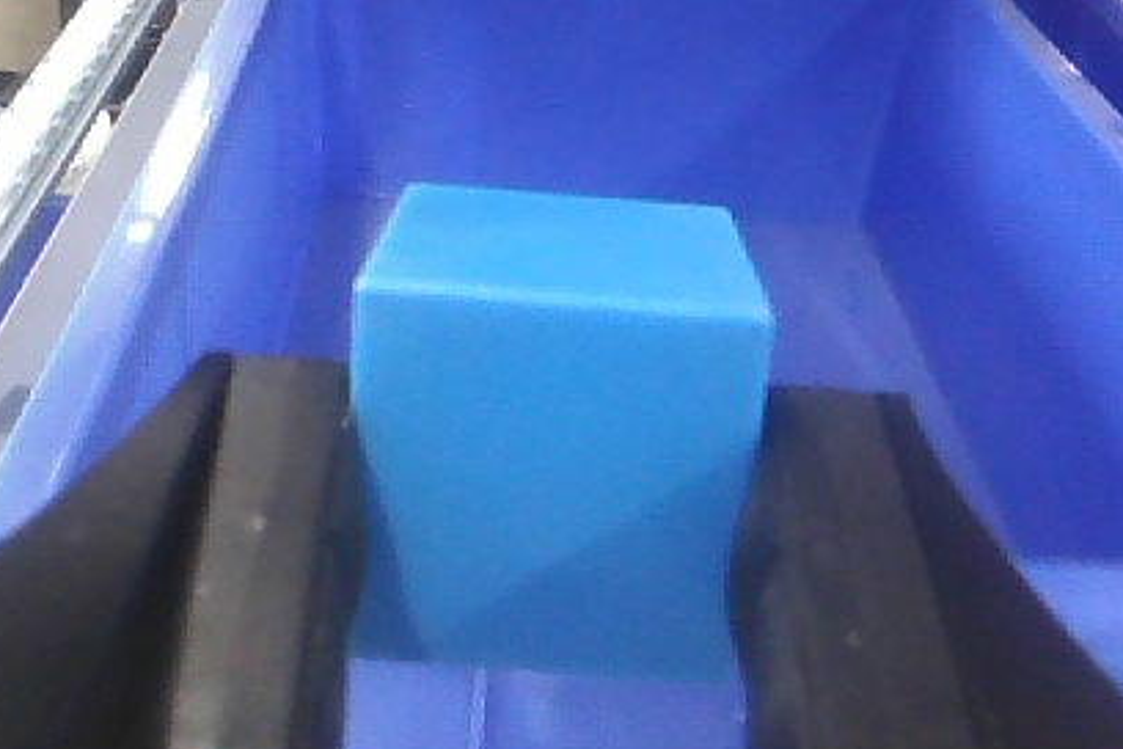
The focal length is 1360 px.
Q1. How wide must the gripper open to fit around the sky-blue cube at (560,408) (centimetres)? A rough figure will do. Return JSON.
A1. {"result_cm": 3}

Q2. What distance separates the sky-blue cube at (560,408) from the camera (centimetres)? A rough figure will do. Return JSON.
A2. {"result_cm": 11}

